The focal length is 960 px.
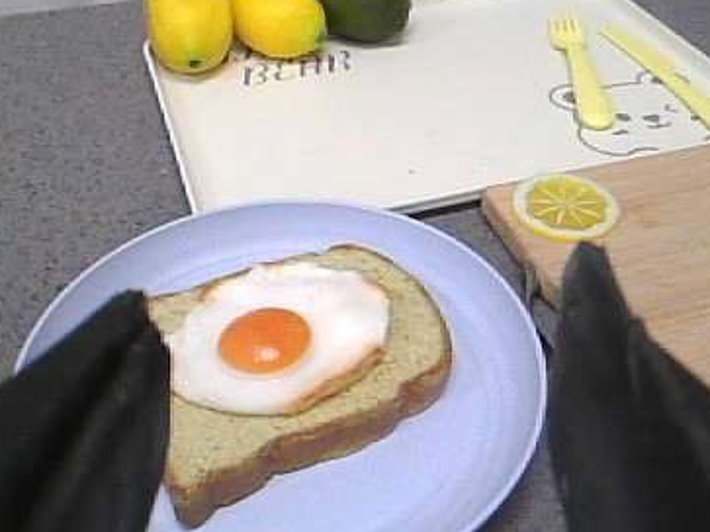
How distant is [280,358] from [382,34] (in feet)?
1.14

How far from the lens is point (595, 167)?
554mm

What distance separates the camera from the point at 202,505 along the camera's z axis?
0.39 m

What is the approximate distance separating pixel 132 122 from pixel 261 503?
31.5cm

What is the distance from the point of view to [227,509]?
399 mm

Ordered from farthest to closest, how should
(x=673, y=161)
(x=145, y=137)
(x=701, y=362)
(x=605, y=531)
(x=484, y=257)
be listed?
1. (x=145, y=137)
2. (x=673, y=161)
3. (x=484, y=257)
4. (x=701, y=362)
5. (x=605, y=531)

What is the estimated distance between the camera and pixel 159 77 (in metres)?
0.67

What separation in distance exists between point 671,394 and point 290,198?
0.42m

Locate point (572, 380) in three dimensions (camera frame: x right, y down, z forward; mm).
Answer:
(25, 13, 112)

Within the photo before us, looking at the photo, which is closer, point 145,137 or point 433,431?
point 433,431

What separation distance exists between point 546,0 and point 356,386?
462 millimetres

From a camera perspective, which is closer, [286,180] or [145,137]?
[286,180]

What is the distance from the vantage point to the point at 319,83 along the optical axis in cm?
66.4

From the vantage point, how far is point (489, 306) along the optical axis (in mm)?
461

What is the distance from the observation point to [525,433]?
404 mm

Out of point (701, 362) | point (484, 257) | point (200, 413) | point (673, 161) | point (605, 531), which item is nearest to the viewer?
point (605, 531)

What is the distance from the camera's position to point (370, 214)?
500 mm

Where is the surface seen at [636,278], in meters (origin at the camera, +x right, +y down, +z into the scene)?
(0.140, 0.006, 0.480)

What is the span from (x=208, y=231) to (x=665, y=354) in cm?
41.6

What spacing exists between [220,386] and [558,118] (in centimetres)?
31.9

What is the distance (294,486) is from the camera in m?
0.41

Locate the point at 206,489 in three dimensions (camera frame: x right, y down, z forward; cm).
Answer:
(-5.7, 8.5, 38.6)
